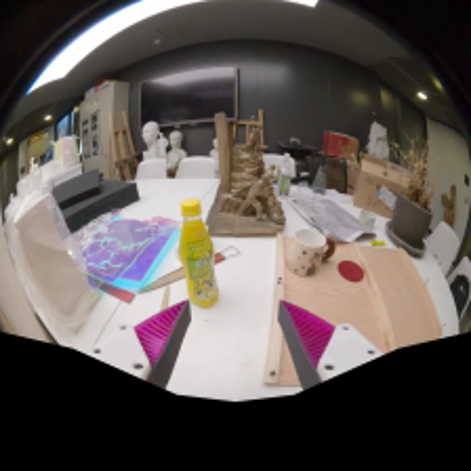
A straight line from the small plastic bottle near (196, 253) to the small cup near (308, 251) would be 0.256 m long.
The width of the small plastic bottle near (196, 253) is 0.057 m.
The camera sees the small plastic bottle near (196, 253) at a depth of 0.293 m.
